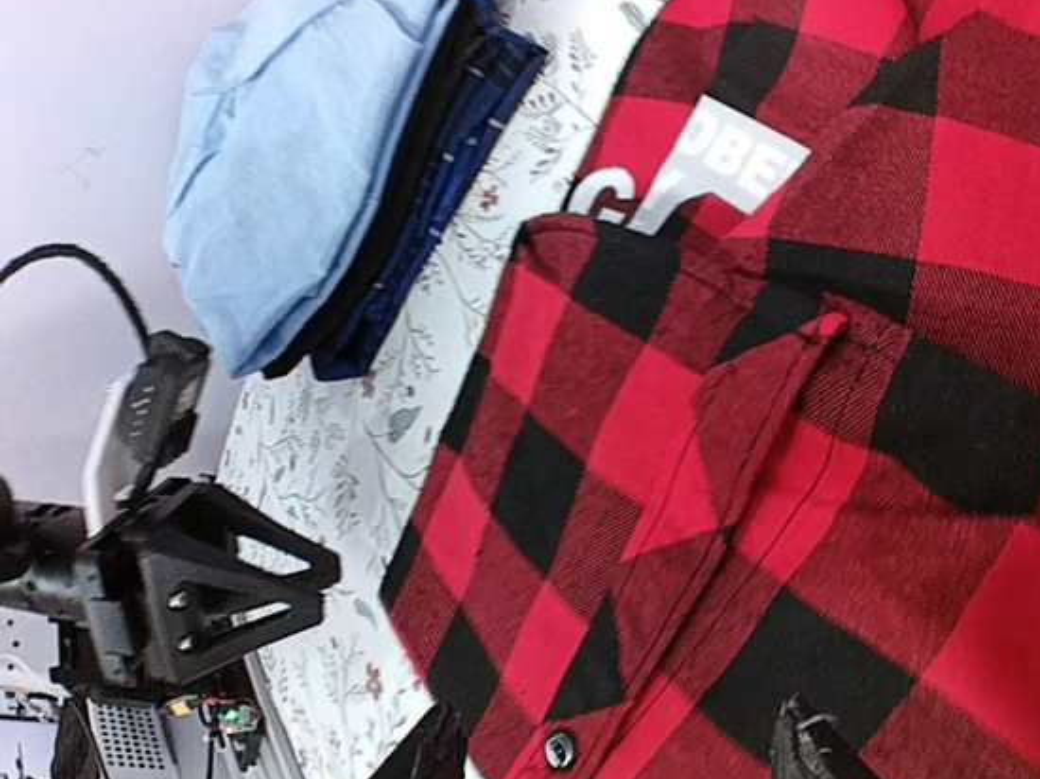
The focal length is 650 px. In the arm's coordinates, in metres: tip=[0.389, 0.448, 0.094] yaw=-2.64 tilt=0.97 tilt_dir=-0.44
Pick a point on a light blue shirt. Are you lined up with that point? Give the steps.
Light blue shirt: at (299, 93)
Going straight down, the gripper lands at: (783, 679)
Error right in the picture ~ -0.187 m
Error up in the picture ~ 0.254 m
Picture right, in the arm's axes = (cos(yaw), sin(yaw)) = (cos(-2.64), sin(-2.64)) = (-0.877, -0.481)
Picture up, in the arm's axes = (-sin(yaw), cos(yaw)) = (0.481, -0.877)
Move = error right * picture right + error up * picture up = -0.187 * (-0.877, -0.481) + 0.254 * (0.481, -0.877) = (0.286, -0.133) m
New position = tip + move = (0.389, 0.448) + (0.286, -0.133) = (0.675, 0.315) m
Distance to move = sqrt(0.286**2 + (-0.133)**2) = 0.315 m
Lined up (within 0.02 m)? 0.315 >= 0.02, so no
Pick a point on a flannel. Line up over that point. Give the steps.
Flannel: at (704, 507)
Going straight down, the gripper lands at: (783, 679)
Error right in the picture ~ -0.015 m
Error up in the picture ~ 0.043 m
Picture right, in the arm's axes = (cos(yaw), sin(yaw)) = (cos(-2.64), sin(-2.64)) = (-0.877, -0.481)
Picture up, in the arm's axes = (-sin(yaw), cos(yaw)) = (0.481, -0.877)
Move = error right * picture right + error up * picture up = -0.015 * (-0.877, -0.481) + 0.043 * (0.481, -0.877) = (0.034, -0.030) m
New position = tip + move = (0.389, 0.448) + (0.034, -0.030) = (0.423, 0.418) m
Distance to move = sqrt(0.034**2 + (-0.030)**2) = 0.045 m
Already lined up (within 0.02 m)? 0.045 >= 0.02, so no
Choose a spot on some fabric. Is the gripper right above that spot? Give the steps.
Fabric: at (502, 69)
Going straight down, the gripper lands at: (783, 679)
Error right in the picture ~ -0.116 m
Error up in the picture ~ 0.263 m
Picture right, in the arm's axes = (cos(yaw), sin(yaw)) = (cos(-2.64), sin(-2.64)) = (-0.877, -0.481)
Picture up, in the arm's axes = (-sin(yaw), cos(yaw)) = (0.481, -0.877)
Move = error right * picture right + error up * picture up = -0.116 * (-0.877, -0.481) + 0.263 * (0.481, -0.877) = (0.228, -0.175) m
New position = tip + move = (0.389, 0.448) + (0.228, -0.175) = (0.617, 0.273) m
Distance to move = sqrt(0.228**2 + (-0.175)**2) = 0.287 m
Lined up (within 0.02 m)? 0.287 >= 0.02, so no
